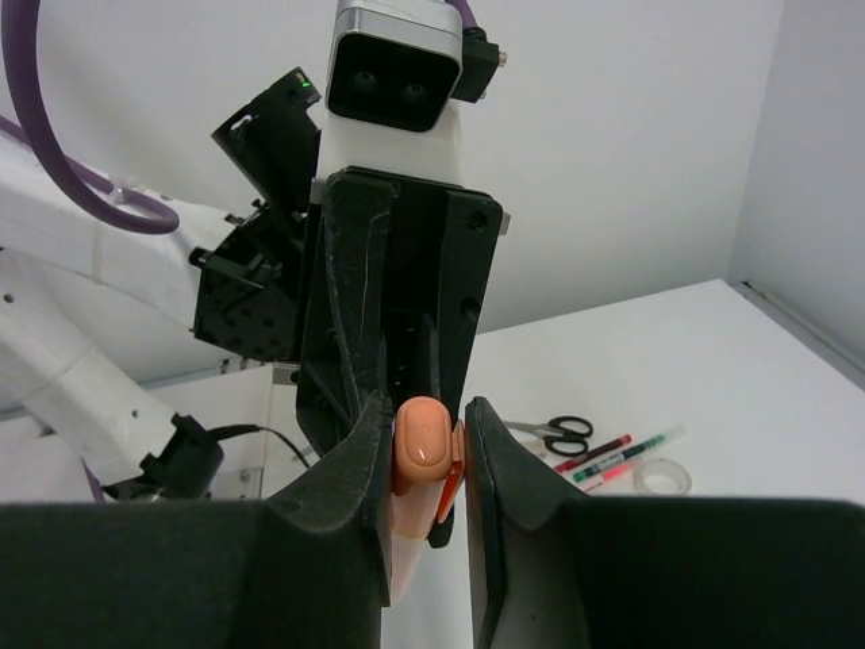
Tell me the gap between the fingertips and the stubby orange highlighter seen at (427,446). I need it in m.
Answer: roughly 0.032 metres
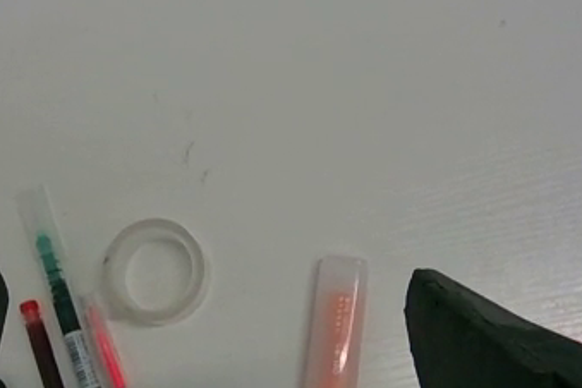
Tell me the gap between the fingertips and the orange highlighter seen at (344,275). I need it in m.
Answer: roughly 0.183 metres
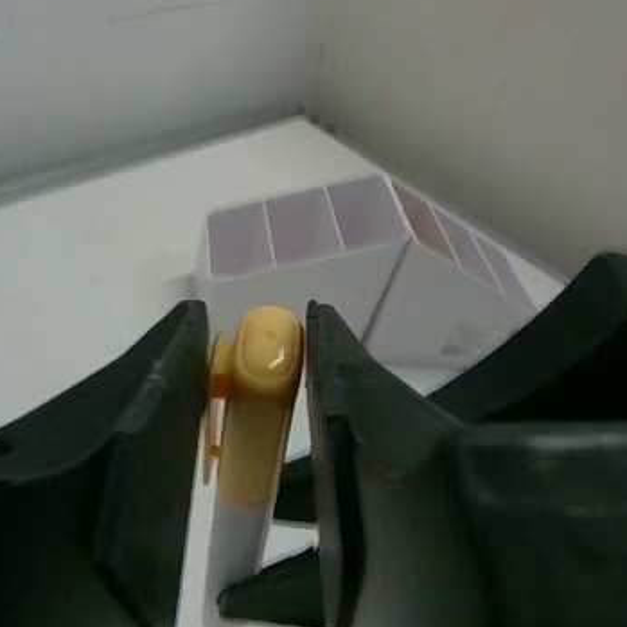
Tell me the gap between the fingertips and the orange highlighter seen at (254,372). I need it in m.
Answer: roughly 0.027 metres
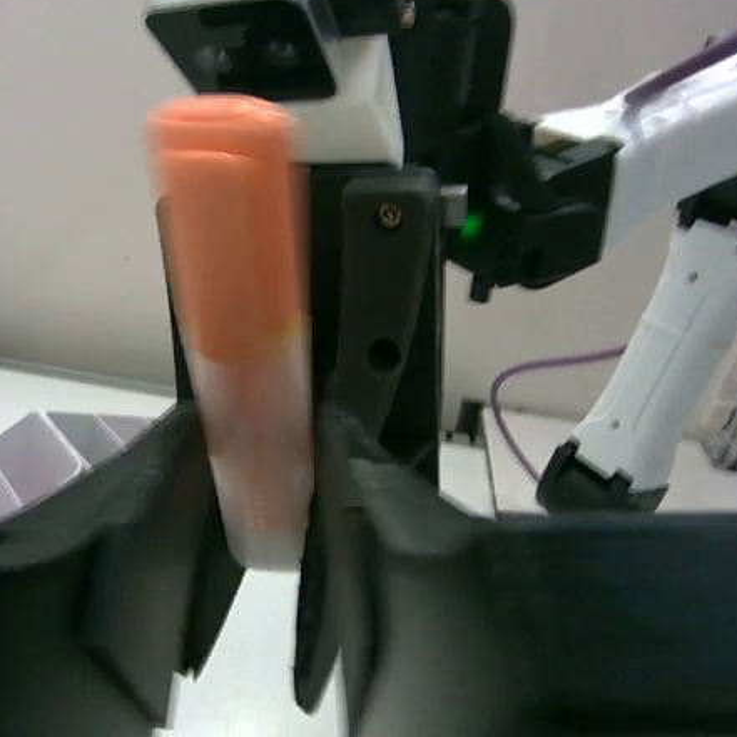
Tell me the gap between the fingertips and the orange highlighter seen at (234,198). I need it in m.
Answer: roughly 0.060 metres
